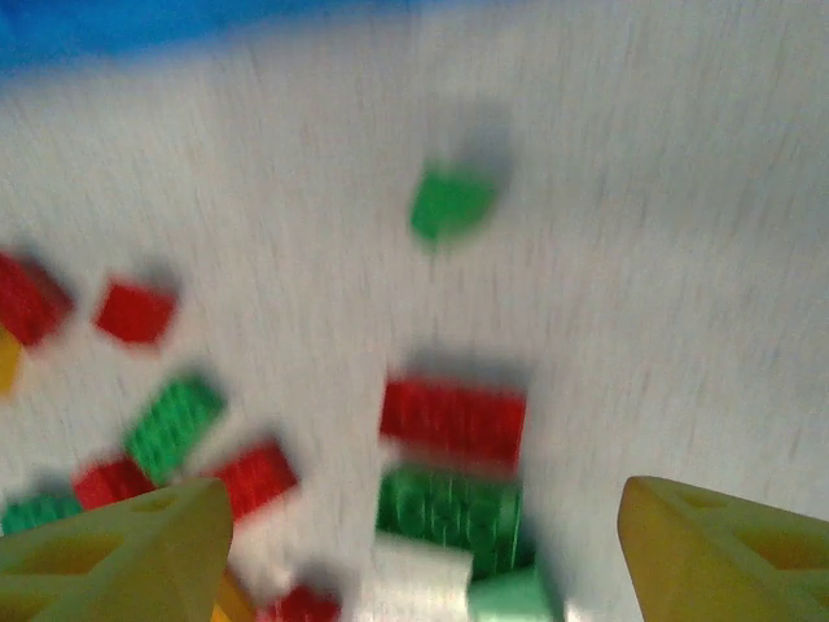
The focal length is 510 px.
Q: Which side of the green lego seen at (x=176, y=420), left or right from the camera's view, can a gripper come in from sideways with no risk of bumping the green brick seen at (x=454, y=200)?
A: left
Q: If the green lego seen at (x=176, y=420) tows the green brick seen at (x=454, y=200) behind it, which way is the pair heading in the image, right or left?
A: left
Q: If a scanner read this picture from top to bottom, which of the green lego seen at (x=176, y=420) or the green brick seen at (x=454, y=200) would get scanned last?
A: the green lego
